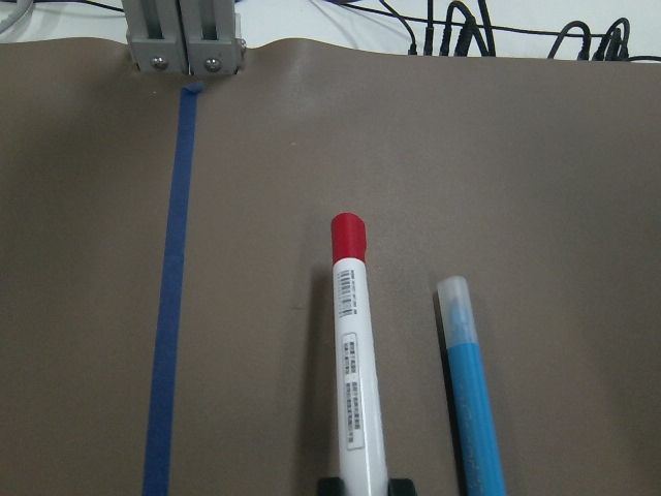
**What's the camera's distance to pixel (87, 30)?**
About 0.493 m.

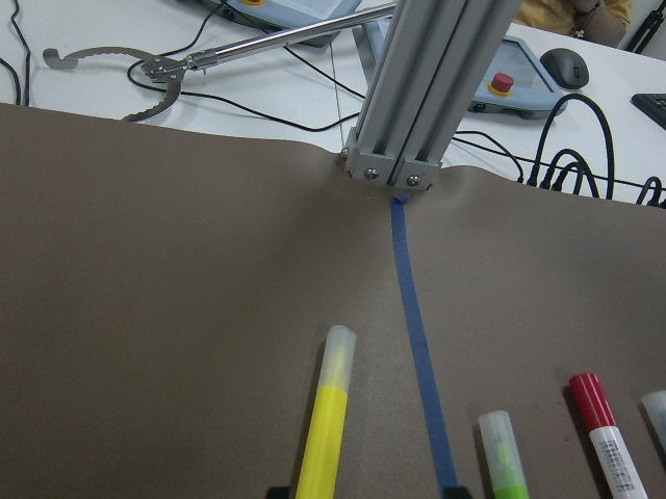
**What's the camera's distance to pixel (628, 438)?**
About 0.267 m.

